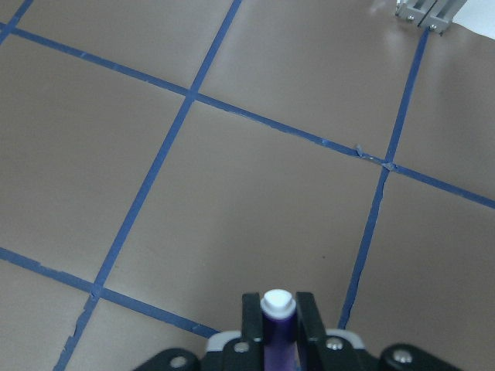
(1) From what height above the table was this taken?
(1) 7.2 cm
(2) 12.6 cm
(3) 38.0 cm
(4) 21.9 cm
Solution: 3
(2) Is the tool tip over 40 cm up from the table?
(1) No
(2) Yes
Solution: 1
